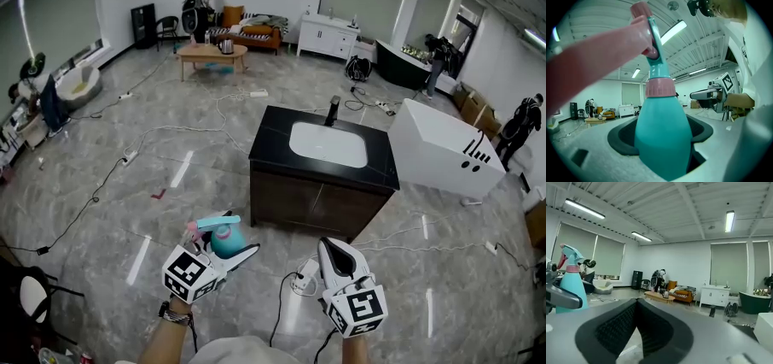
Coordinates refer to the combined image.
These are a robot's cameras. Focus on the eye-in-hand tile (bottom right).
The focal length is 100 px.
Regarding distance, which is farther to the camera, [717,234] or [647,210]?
[717,234]

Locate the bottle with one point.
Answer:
[572, 286]

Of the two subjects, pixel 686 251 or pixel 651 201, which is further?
pixel 686 251

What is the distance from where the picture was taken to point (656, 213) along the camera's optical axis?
2575 millimetres

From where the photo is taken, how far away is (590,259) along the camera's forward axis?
12.364ft

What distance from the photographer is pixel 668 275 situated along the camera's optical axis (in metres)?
5.109

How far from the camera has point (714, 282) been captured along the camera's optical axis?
4149mm

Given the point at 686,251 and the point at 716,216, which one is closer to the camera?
the point at 716,216

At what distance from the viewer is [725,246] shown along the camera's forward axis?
3895 mm

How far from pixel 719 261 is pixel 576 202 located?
18.052 ft

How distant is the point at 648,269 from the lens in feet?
18.766

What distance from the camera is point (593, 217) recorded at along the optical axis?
9.157 ft

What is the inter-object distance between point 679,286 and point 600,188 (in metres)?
4.490

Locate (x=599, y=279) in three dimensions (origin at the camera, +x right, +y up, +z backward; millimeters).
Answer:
(-3014, -414, -4365)

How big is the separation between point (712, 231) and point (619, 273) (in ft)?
16.825

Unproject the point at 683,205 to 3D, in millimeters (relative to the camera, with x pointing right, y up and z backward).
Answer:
(707, 1696, -2150)

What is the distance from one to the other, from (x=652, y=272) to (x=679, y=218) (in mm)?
3404

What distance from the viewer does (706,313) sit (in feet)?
10.587
